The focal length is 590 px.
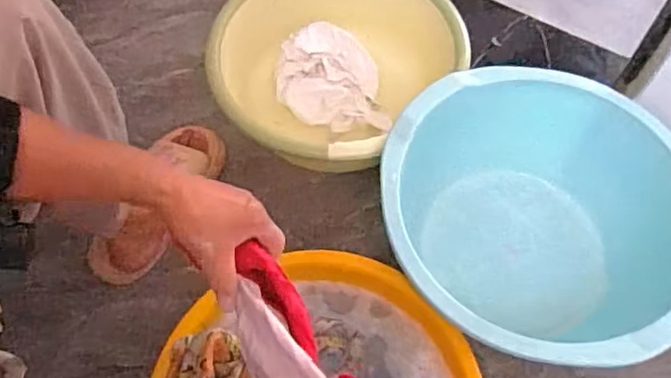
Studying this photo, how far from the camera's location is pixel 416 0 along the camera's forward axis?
0.935 m

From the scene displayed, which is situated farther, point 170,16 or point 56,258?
point 170,16

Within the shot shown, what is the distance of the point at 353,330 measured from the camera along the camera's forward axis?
0.700m

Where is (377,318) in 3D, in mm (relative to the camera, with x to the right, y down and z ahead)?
(51, 155, 703)

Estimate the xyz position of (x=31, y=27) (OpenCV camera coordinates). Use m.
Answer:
(-0.260, -0.138, 0.502)

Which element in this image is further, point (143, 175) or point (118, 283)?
point (118, 283)

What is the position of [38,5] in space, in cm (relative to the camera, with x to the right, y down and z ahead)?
(-26.7, -16.5, 52.7)

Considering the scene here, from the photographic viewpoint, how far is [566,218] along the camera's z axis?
0.859m

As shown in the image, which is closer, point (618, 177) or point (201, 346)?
point (201, 346)

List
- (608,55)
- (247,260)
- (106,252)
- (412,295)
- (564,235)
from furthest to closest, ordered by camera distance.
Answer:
(608,55) > (564,235) > (106,252) > (412,295) > (247,260)

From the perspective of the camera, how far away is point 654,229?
799mm

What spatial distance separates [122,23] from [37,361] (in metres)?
0.604

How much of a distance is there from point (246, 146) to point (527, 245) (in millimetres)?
463

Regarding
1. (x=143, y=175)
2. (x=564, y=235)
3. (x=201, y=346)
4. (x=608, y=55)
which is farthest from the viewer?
(x=608, y=55)

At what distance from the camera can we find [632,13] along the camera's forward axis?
101.9 cm

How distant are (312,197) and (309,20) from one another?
0.294 meters

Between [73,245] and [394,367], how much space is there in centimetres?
48.1

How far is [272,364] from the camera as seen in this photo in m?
0.451

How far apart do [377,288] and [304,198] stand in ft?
0.834

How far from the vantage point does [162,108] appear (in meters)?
0.965

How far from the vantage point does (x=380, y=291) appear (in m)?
0.711

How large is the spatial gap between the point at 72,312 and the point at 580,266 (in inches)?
28.42

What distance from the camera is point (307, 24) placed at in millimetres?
964
